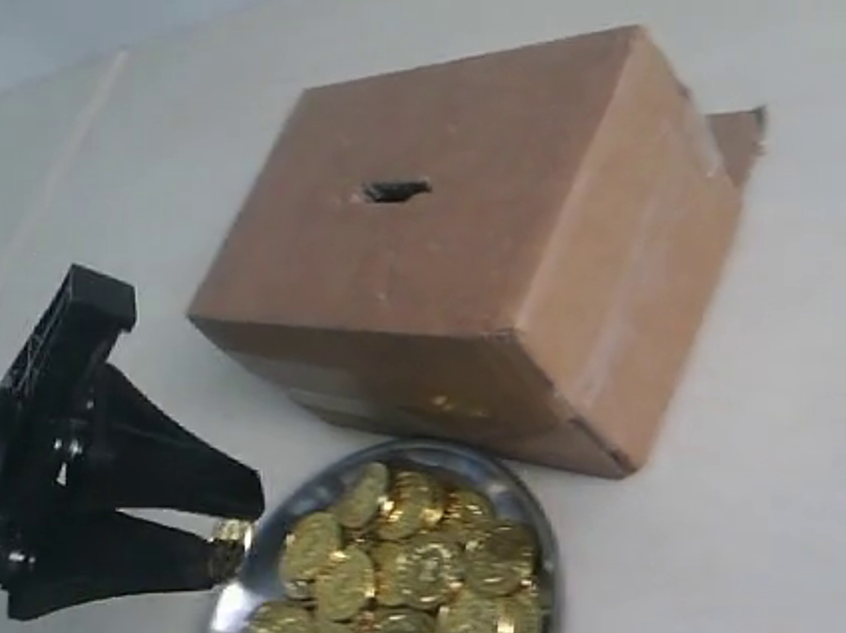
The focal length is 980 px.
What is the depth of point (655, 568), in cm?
37.2
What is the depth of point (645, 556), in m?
0.38
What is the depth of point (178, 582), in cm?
36.9
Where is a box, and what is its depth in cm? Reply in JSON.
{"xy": [472, 253], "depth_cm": 35.2}
